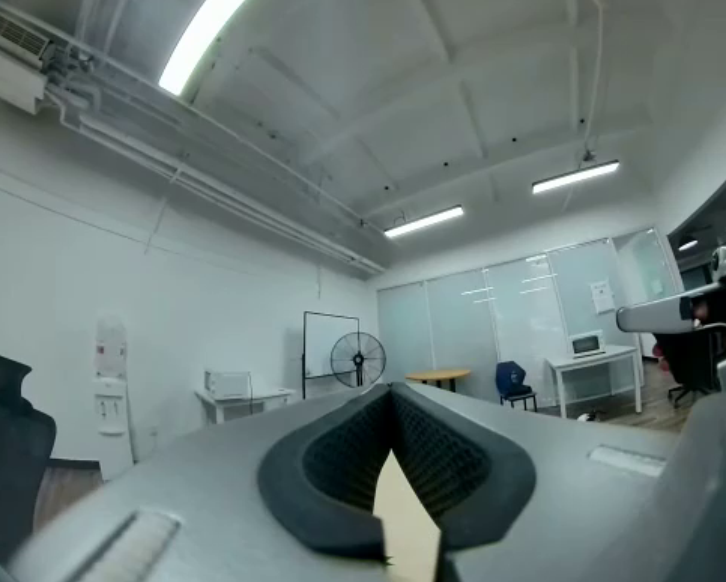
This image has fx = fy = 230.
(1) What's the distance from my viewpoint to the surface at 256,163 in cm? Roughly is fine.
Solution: Close to 247 cm.
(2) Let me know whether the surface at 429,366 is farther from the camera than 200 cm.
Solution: Yes
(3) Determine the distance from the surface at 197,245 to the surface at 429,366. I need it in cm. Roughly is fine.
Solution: Around 367 cm.
